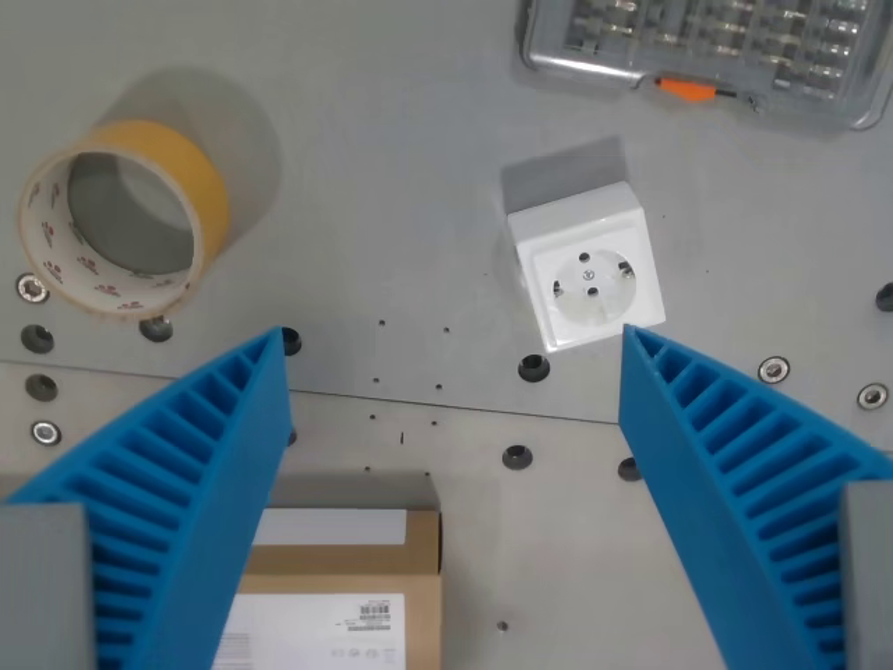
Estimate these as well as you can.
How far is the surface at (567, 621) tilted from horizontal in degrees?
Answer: 0
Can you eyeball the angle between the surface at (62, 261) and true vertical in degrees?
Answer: 1
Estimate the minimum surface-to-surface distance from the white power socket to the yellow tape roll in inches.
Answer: 5.6
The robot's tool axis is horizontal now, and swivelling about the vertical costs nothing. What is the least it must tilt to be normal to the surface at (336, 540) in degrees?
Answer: 1
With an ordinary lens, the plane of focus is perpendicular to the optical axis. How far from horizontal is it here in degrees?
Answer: 26
